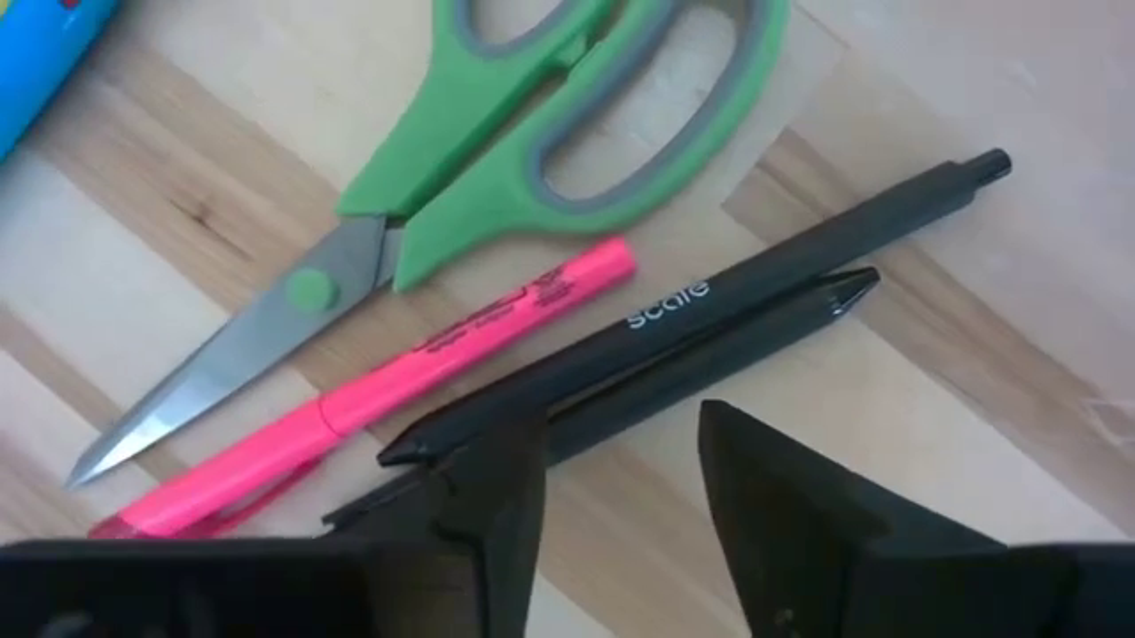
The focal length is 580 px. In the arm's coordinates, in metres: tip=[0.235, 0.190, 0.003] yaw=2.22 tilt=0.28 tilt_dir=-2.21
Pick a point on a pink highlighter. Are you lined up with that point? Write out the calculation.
Pink highlighter: at (408, 383)
Where the gripper would land: (624, 405)
Error right in the picture ≈ -0.046 m
Error up in the picture ≈ 0.004 m
Picture right, in the arm's axes = (cos(yaw), sin(yaw)) = (cos(2.22), sin(2.22)) = (-0.605, 0.797)
Picture up, in the arm's axes = (-sin(yaw), cos(yaw)) = (-0.797, -0.605)
Move = error right × picture right + error up × picture up = -0.046 × (-0.605, 0.797) + 0.004 × (-0.797, -0.605) = (0.025, -0.039) m
New position = tip + move = (0.235, 0.190) + (0.025, -0.039) = (0.260, 0.151) m
Length of the move = √(0.025² + (-0.039)²) = 0.046 m
Lined up (within 0.02 m)? 0.046 ≥ 0.02, so no
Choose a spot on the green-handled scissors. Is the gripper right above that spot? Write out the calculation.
Green-handled scissors: at (531, 123)
Where the gripper would land: (624, 405)
Error right in the picture ≈ -0.019 m
Error up in the picture ≈ 0.059 m
Picture right, in the arm's axes = (cos(yaw), sin(yaw)) = (cos(2.22), sin(2.22)) = (-0.605, 0.797)
Picture up, in the arm's axes = (-sin(yaw), cos(yaw)) = (-0.797, -0.605)
Move = error right × picture right + error up × picture up = -0.019 × (-0.605, 0.797) + 0.059 × (-0.797, -0.605) = (-0.036, -0.051) m
New position = tip + move = (0.235, 0.190) + (-0.036, -0.051) = (0.199, 0.139) m
Length of the move = √((-0.036)² + (-0.051)²) = 0.062 m
Lined up (within 0.02 m)? 0.062 ≥ 0.02, so no
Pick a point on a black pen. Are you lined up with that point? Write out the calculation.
Black pen: at (712, 303)
Where the gripper would land: (624, 405)
Error right in the picture ≈ 0.018 m
Error up in the picture ≈ 0.022 m
Picture right, in the arm's axes = (cos(yaw), sin(yaw)) = (cos(2.22), sin(2.22)) = (-0.605, 0.797)
Picture up, in the arm's axes = (-sin(yaw), cos(yaw)) = (-0.797, -0.605)
Move = error right × picture right + error up × picture up = 0.018 × (-0.605, 0.797) + 0.022 × (-0.797, -0.605) = (-0.028, 0.001) m
New position = tip + move = (0.235, 0.190) + (-0.028, 0.001) = (0.207, 0.191) m
Length of the move = √((-0.028)² + 0.001²) = 0.028 m
Lined up (within 0.02 m)? 0.028 ≥ 0.02, so no
